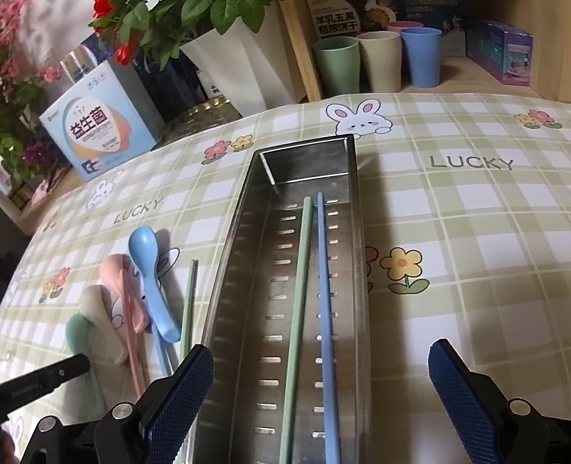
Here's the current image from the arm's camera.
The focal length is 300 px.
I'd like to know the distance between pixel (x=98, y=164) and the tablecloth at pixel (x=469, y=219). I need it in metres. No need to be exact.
My estimate is 0.76 metres.

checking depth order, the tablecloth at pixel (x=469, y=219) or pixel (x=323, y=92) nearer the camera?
The tablecloth at pixel (x=469, y=219) is closer.

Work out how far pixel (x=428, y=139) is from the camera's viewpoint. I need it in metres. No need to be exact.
Estimated at 0.30 metres.

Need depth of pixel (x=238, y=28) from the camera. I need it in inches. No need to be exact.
Roughly 13 inches from the viewpoint.

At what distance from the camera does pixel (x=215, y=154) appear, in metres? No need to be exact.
Depth: 0.41 metres.

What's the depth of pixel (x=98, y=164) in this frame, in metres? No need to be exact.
The depth is 0.63 metres.

